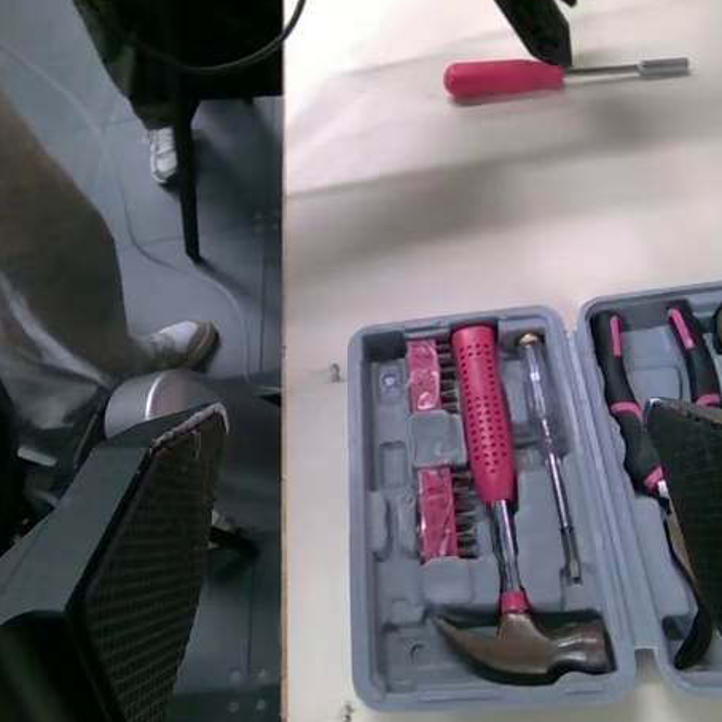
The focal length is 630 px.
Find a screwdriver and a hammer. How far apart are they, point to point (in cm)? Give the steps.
Screwdriver: at (480, 77), depth ≈ 45.5 cm
Hammer: at (526, 654), depth ≈ 26.3 cm
Difference across the image ≈ 33.6 cm
Depth difference = 45.5 - 26.3 = 19.2 cm
Straight-line distance = √(difference across the image² + depth difference²) = √(33.6² + 19.2²) = 38.7 cm
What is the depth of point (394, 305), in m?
0.389
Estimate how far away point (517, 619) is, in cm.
27.2
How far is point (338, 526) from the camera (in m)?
0.325
